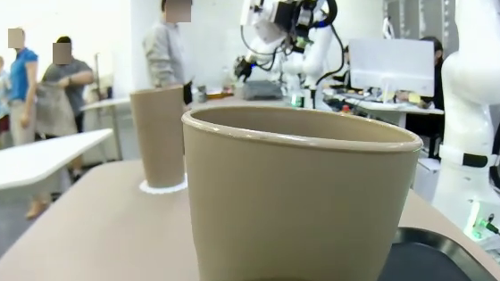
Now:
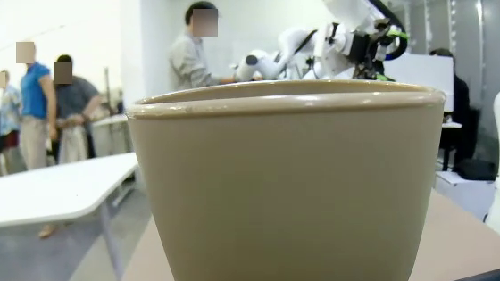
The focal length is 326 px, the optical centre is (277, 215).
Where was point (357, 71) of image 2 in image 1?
[289, 40]
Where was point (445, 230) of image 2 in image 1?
hidden
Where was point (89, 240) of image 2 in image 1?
hidden
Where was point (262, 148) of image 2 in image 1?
moved
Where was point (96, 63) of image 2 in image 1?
[89, 49]
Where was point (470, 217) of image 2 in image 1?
hidden
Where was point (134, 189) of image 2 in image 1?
hidden
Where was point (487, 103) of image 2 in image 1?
hidden
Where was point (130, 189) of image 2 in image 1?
hidden
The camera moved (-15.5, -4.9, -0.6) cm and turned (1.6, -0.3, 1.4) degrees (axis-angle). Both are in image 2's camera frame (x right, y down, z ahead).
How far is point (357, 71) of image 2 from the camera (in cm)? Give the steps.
Same point in image 1: (289, 40)
Lens distortion: too large to triangulate
Depth: about 63.8 cm
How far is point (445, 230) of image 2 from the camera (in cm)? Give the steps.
Same point in image 1: hidden, so can't triangulate
Depth: about 48.9 cm
